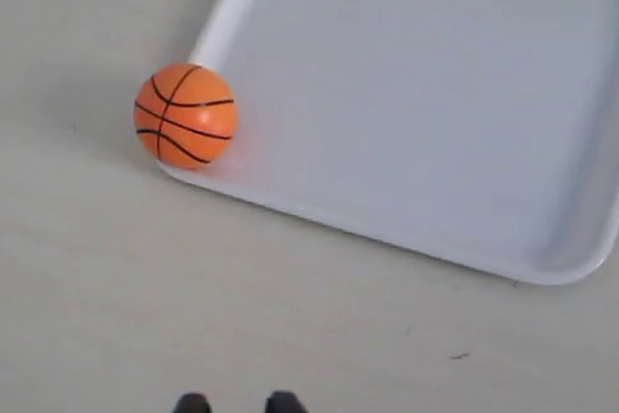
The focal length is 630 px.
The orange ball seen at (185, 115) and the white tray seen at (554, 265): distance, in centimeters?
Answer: 20.2
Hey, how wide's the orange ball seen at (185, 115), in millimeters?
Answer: 57
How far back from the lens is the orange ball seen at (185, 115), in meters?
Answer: 0.342
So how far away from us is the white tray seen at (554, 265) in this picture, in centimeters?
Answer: 31.3
